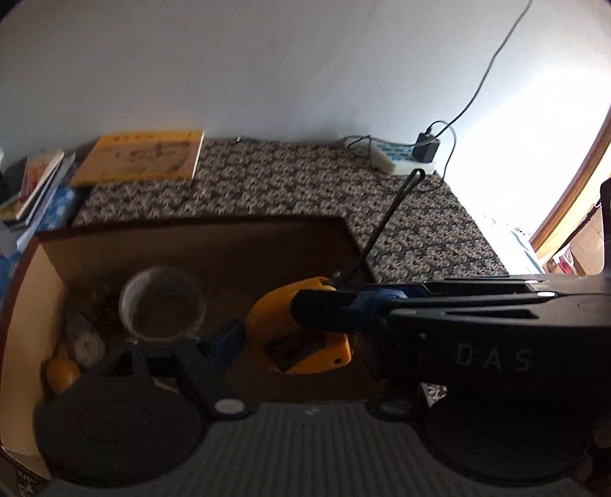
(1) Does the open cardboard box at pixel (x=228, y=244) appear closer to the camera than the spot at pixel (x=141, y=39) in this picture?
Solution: Yes
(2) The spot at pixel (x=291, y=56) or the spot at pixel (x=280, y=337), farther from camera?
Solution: spot at pixel (x=291, y=56)
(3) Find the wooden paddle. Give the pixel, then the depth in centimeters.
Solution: Not in frame
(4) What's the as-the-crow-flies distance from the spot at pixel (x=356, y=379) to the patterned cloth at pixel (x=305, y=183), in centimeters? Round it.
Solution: 35
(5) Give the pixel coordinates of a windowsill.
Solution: Not in view
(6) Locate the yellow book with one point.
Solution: (x=141, y=156)
